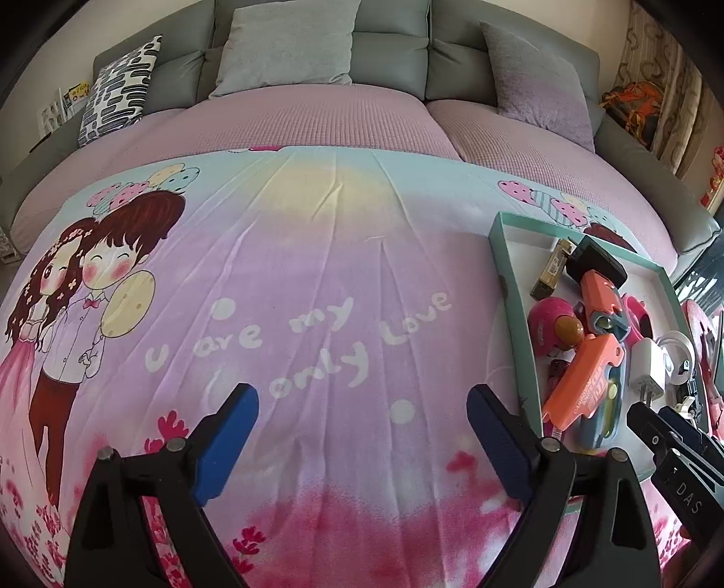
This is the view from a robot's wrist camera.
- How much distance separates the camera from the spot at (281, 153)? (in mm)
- 294 millimetres
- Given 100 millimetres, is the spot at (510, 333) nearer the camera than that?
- No
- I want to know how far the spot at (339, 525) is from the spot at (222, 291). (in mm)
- 166 millimetres
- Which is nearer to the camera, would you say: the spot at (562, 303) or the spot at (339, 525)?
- The spot at (339, 525)
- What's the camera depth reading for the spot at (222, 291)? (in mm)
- 181 millimetres
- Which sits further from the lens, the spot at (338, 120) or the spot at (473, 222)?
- The spot at (338, 120)
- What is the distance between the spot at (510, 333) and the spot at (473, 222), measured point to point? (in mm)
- 117 millimetres
